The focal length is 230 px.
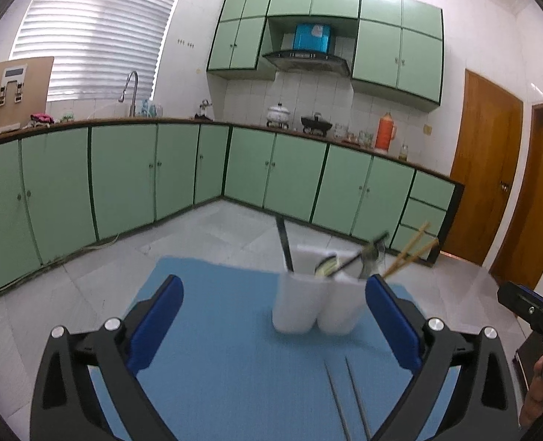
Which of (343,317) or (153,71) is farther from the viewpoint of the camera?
(153,71)

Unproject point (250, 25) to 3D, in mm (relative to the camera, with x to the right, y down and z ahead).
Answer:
(-225, -1992, 1675)

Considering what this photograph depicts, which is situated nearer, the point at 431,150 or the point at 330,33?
the point at 330,33

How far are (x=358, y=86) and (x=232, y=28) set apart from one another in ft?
4.846

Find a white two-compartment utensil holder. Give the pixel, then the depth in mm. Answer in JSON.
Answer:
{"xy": [316, 304], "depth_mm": 301}

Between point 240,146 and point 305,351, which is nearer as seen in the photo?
point 305,351

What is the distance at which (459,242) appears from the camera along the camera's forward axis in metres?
1.890

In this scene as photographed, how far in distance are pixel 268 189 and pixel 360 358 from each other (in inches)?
73.25

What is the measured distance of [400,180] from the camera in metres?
1.552

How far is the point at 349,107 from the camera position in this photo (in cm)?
201.4

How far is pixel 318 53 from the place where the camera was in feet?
5.084

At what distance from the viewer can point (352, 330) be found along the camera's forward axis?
13.67 inches

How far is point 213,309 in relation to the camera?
13.81 inches

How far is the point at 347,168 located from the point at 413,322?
1.791 metres

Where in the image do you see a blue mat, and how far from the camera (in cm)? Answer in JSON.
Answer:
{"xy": [214, 361], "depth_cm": 26.0}

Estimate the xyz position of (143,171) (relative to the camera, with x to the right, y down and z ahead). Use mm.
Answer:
(-838, -317, 1289)

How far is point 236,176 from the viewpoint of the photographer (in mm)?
2180

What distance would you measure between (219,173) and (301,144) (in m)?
0.848

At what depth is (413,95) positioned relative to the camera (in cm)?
138.3
